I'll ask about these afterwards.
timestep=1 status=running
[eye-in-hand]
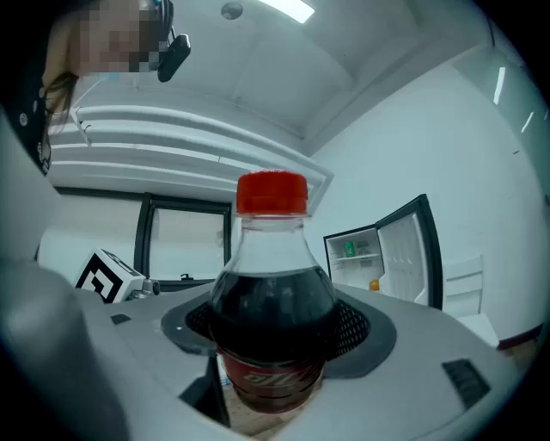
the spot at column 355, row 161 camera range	48.2 inches
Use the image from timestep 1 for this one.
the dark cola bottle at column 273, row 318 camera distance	2.3 inches
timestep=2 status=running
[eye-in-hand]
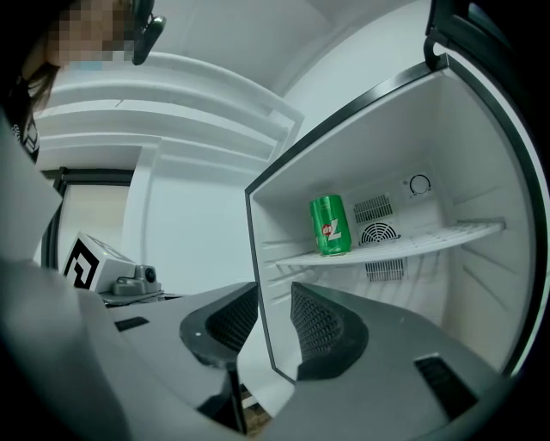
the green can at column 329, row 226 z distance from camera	8.6 inches
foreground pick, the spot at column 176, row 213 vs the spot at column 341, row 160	The spot at column 341, row 160
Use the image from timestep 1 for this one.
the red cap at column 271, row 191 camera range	2.6 inches
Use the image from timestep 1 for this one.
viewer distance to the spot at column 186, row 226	47.6 inches
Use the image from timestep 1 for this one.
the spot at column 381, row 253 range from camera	21.5 inches
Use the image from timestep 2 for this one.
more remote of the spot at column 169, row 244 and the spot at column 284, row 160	The spot at column 169, row 244
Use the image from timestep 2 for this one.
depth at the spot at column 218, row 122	32.7 inches
